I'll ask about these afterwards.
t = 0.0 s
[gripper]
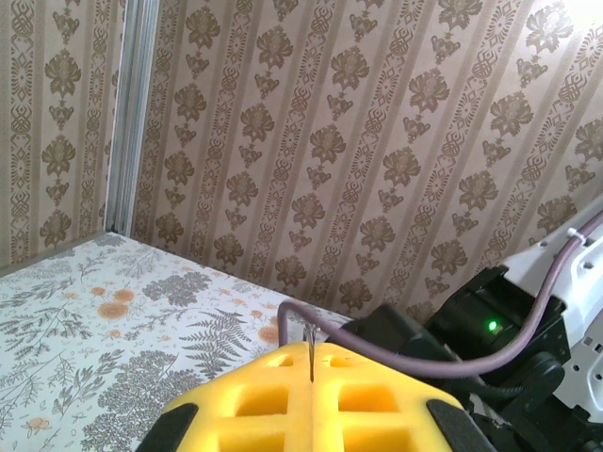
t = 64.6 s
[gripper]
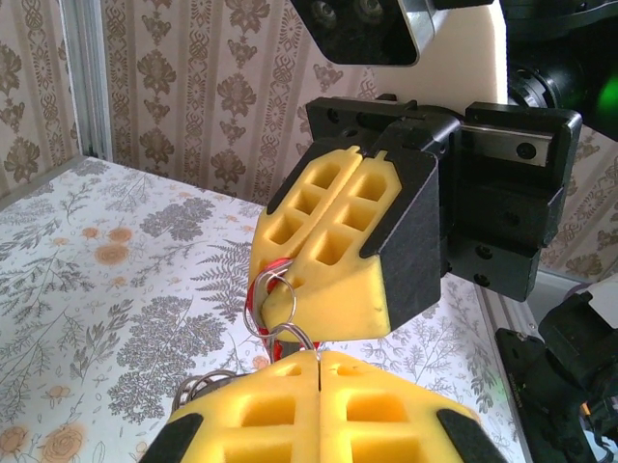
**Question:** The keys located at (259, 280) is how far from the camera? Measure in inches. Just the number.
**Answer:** 4

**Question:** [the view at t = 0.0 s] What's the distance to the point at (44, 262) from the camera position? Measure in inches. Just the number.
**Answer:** 24

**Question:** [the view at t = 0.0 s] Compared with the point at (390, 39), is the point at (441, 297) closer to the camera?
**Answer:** no

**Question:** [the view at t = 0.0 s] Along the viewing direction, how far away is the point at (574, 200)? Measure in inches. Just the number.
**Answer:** 25

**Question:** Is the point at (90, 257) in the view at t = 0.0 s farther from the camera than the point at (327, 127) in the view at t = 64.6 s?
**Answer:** yes

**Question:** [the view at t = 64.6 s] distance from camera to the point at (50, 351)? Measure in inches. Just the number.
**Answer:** 15

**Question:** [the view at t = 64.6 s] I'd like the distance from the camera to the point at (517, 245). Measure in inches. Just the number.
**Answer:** 5

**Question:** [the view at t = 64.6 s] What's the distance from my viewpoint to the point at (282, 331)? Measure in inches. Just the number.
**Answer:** 5

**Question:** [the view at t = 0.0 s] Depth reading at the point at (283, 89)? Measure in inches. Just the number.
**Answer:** 27

